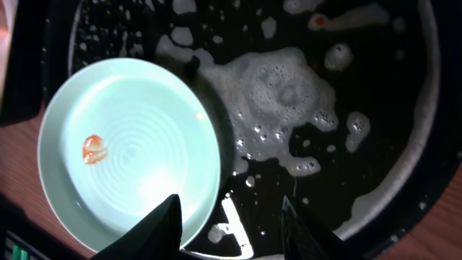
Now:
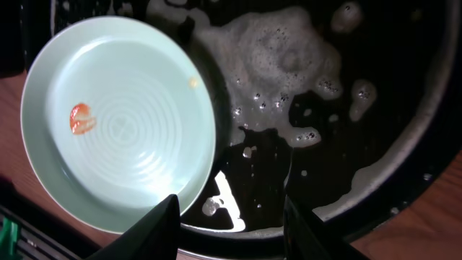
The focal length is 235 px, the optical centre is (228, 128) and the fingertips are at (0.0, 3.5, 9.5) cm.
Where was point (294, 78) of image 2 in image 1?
[293, 112]
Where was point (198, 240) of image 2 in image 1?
out of view
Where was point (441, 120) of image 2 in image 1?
[432, 150]
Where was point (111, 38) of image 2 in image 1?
[121, 77]
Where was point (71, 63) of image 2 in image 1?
[84, 99]
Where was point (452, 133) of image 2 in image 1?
[443, 162]
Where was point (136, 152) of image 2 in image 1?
[145, 180]
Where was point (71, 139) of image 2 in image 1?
[84, 169]
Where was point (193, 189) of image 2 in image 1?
[200, 217]
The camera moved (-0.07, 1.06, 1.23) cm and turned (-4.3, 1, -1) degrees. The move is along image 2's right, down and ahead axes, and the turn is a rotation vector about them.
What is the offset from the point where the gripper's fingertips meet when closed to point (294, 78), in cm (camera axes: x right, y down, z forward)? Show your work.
Same point in image 1: (293, 112)
Lens distortion: small
Corrected for the turn = (293, 112) rotated by (4.3, -1, 1) degrees = (290, 95)
Disparity in y = 95 - 78 = 17 px
Pixels from centre = 95 - 128 = -33 px
Depth = (focal length * move down - pixels from centre * move ahead) / disparity = (235 * 1.06 - (-33) * 1.23) / 17 = (249.1 - (-40.59)) / 17 = 289.69 / 17 = 17.0 cm
Right of the camera = (x - centre x) * depth / focal length = (294 - 228) * 17.0 / 235 = 4.8 cm
Down from the camera = (y - centre y) * depth / focal length = (78 - 128) * 17.0 / 235 = -3.6 cm
Offset = (right, down, depth) - fingertips = (4.8, -3.6, 17.0) - (0.0, 3.5, 9.5) = (4.8, -7.1, 7.5) cm
Between the fingers? no
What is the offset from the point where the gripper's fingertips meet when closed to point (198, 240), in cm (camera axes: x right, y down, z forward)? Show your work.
Same point in image 1: out of view, so can't triangulate
Depth by eye ~ 21.8 cm
Right of the camera = (x - centre x) * depth / focal length = (198 - 228) * 21.8 / 235 = -2.8 cm
Down from the camera = (y - centre y) * depth / focal length = (240 - 128) * 21.8 / 235 = 10.4 cm
Offset = (right, down, depth) - fingertips = (-2.8, 10.4, 21.8) - (0.0, 3.5, 9.5) = (-2.8, 6.9, 12.3) cm
Between the fingers? no
